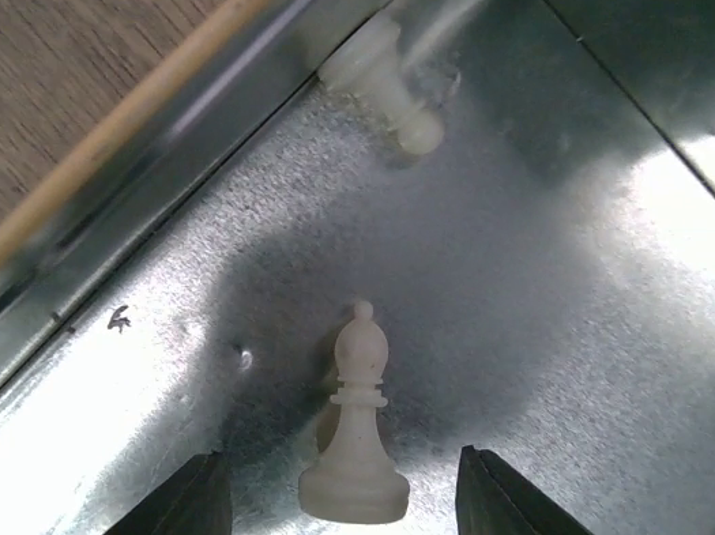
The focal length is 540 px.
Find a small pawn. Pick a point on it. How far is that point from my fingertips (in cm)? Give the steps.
Where the fingertips would meet: at (345, 483), depth ≈ 9.5 cm
Small pawn: at (353, 485), depth ≈ 9.1 cm
Forward = object depth - fingertip depth = 9.1 - 9.5 = -0.4 cm
Right of the fingertips ≈ 0.1 cm
Down from the fingertips ≈ -0.1 cm
Distance = √(forward² + right² + down²) = √((-0.4)² + 0.1² + (-0.1)²) = 0.4 cm
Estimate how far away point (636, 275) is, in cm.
11.1
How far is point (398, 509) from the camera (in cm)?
9.4
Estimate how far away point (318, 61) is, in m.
0.089
